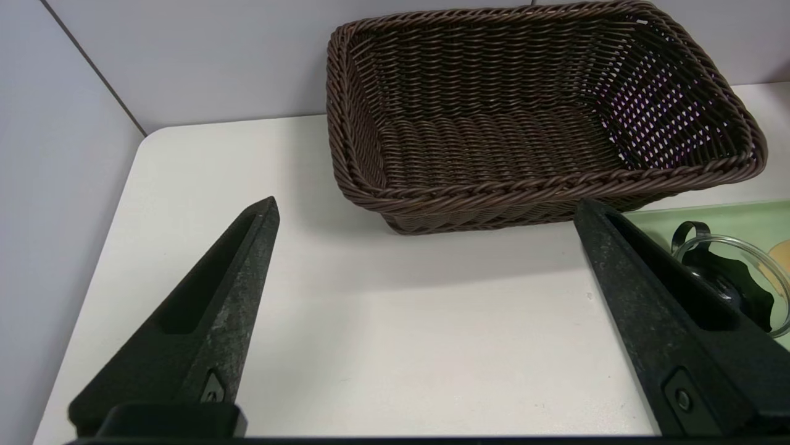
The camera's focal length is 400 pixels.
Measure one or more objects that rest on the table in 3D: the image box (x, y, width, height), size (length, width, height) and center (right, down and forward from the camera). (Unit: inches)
- brown wicker basket: [327, 2, 440, 232]; [11.6, 7.7, 4.1]; [3.9, -2.9, 13.4] in

